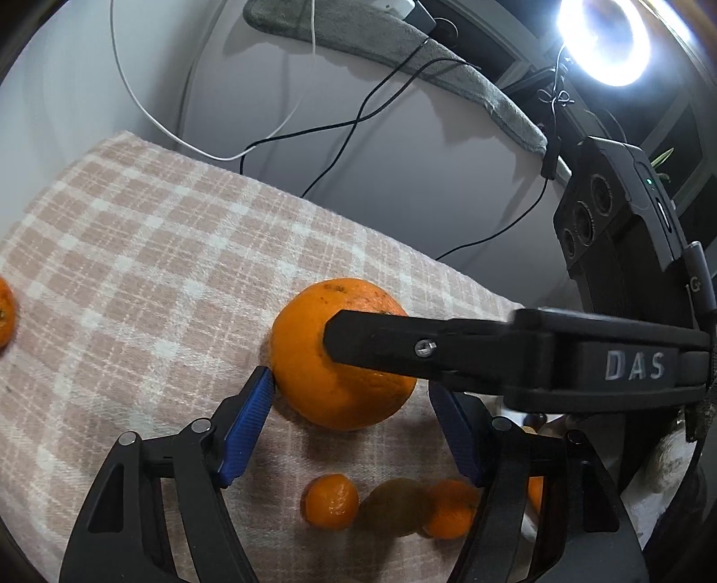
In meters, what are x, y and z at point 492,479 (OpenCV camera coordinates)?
(0.037, 0.049, 0.055)

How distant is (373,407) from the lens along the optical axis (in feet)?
0.352

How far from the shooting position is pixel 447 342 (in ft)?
0.222

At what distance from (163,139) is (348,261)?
1.085 ft

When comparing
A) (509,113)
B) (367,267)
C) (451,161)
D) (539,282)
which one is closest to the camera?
(367,267)

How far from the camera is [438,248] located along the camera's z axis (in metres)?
0.466

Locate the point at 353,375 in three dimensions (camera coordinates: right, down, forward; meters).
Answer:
(0.000, 0.029, 0.103)

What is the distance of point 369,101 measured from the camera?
28.1 centimetres

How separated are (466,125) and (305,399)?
369 mm

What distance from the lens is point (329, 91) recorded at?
0.270 m

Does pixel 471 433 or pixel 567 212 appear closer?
pixel 471 433

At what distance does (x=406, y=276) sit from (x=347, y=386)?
152mm

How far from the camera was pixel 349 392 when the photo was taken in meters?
0.103

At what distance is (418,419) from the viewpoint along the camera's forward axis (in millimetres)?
162

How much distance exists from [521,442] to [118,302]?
182 mm

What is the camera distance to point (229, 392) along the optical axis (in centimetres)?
11.7

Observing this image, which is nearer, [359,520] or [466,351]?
[466,351]

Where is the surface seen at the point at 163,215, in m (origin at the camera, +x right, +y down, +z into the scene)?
(-0.126, -0.055, 0.145)

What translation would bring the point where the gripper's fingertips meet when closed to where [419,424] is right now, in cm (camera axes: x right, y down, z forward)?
(4.2, 4.6, 3.0)

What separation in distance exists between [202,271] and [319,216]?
0.354 ft

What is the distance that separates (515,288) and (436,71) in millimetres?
470

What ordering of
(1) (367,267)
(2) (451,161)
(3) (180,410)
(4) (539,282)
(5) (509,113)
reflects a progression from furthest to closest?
(4) (539,282) > (2) (451,161) > (5) (509,113) > (1) (367,267) > (3) (180,410)

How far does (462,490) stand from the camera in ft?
0.387

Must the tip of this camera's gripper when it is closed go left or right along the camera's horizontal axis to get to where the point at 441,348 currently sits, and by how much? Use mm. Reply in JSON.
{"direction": "right", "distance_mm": 23}

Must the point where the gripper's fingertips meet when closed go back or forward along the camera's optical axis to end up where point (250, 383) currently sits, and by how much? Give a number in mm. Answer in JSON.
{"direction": "back", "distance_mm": 32}

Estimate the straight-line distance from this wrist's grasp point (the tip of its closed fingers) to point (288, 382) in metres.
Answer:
0.034

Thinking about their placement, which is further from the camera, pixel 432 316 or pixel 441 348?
pixel 432 316
